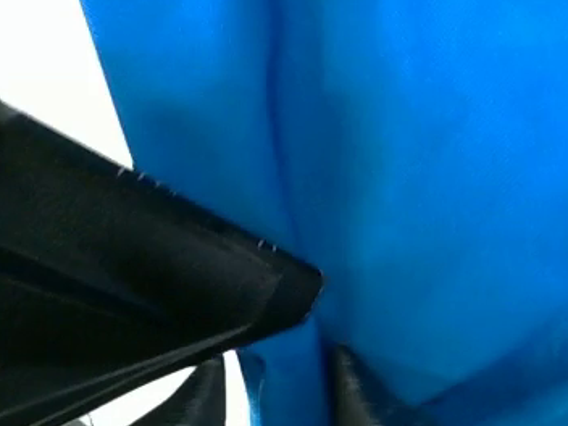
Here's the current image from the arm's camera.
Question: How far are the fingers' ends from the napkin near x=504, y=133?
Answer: 74 mm

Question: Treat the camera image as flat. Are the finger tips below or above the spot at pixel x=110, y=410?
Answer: above

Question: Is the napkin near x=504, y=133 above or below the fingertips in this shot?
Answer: above

